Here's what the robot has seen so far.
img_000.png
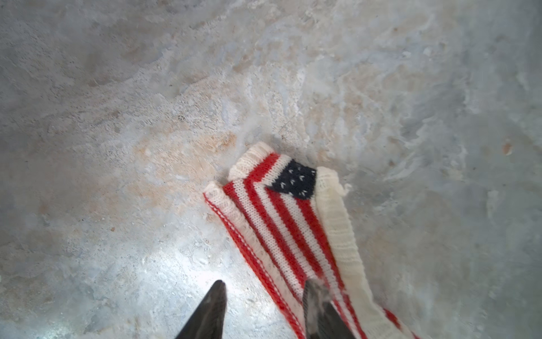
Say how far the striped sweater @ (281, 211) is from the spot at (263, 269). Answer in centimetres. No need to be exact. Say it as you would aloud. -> four centimetres
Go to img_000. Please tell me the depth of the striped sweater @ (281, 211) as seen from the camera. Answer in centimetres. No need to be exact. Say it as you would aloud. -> fourteen centimetres
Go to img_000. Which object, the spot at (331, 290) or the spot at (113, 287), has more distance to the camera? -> the spot at (113, 287)
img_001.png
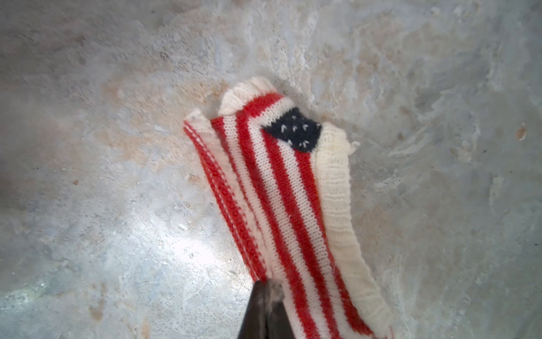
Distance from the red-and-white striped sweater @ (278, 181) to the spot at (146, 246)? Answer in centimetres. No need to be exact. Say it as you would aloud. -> eleven centimetres
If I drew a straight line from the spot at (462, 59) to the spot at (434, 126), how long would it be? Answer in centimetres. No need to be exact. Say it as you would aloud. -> five centimetres
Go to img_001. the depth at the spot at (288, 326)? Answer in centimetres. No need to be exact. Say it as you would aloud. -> six centimetres
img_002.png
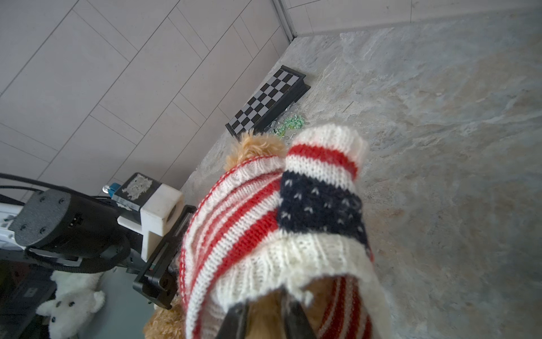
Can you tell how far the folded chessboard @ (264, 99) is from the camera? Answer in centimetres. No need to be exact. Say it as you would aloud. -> fifty-six centimetres
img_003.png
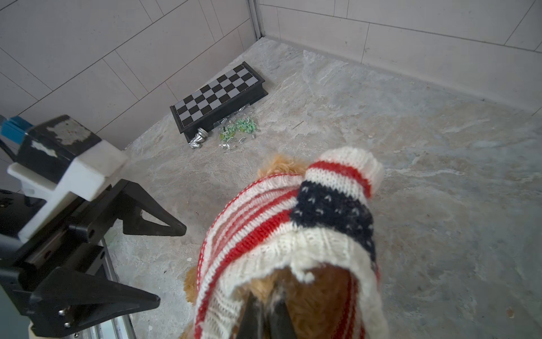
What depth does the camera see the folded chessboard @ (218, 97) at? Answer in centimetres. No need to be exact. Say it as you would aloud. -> fifty-one centimetres
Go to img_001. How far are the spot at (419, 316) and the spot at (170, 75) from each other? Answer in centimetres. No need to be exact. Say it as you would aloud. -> twenty-five centimetres
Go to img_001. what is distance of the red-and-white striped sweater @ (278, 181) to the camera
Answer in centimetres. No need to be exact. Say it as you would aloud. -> thirteen centimetres
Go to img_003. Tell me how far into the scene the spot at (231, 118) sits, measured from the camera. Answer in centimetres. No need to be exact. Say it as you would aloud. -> fifty centimetres
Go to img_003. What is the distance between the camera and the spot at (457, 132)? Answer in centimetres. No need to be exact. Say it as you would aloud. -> thirty-four centimetres
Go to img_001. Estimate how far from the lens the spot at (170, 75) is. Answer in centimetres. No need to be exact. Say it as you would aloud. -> fourteen centimetres
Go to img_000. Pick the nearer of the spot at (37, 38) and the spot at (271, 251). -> the spot at (271, 251)
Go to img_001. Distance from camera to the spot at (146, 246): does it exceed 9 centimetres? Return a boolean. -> true
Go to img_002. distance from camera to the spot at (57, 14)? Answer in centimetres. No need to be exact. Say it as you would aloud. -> forty-four centimetres
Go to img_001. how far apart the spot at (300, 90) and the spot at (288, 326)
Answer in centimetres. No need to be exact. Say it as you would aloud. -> thirteen centimetres
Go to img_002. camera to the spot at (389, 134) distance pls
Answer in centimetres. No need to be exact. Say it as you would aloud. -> thirty-five centimetres
